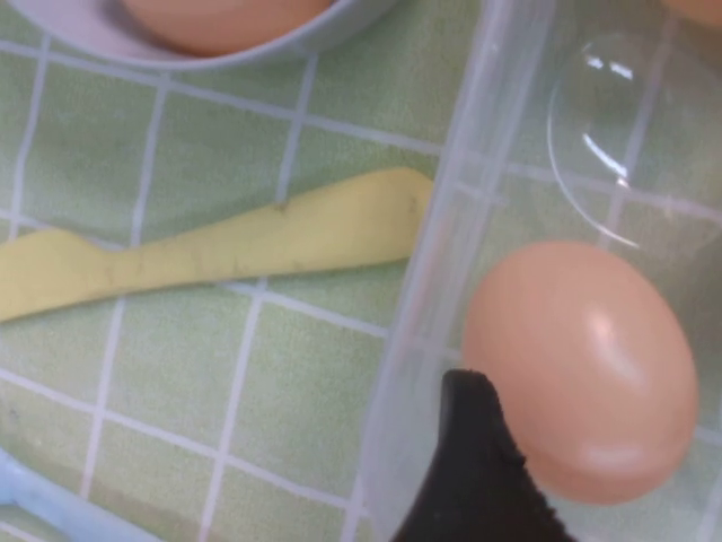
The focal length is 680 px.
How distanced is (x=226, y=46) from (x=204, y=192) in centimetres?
5.2

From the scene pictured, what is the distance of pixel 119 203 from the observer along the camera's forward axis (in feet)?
0.648

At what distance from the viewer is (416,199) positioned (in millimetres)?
168

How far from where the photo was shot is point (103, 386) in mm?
204

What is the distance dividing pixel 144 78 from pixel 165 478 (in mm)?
114

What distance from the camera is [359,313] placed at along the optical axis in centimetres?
18.0

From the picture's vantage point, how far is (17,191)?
8.19 inches

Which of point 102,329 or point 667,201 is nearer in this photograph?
point 667,201

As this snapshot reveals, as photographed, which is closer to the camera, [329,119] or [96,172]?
[329,119]

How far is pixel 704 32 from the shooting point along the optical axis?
0.148m

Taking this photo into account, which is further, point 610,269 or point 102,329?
point 102,329

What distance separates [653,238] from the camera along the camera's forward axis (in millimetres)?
156

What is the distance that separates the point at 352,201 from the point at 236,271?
0.038 m

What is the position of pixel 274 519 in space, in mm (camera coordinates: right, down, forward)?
(-25, 68, 192)

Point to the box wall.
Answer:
[439,259]

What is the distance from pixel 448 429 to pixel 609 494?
54 mm

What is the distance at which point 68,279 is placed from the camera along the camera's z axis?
0.658 feet

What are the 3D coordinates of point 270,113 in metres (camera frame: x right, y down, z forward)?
(-0.025, -0.043, 0.182)
